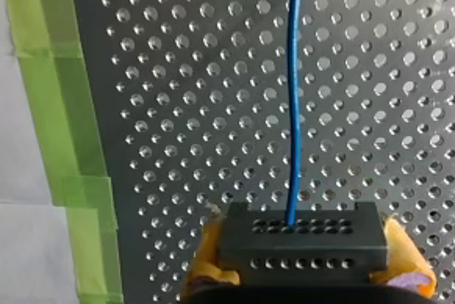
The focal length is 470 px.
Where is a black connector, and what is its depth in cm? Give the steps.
Pixel: (302, 235)
Edges: (218, 243), (385, 243)
Size in the image = 385 - 218 = 167 px
Physical size: about 4.2 cm
Distance = focal length * physical size / size in the image = 470 * 4.2 / 167 = 11.8 cm
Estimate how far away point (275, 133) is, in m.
0.35
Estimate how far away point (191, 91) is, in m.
0.35
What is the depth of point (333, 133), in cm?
34.9
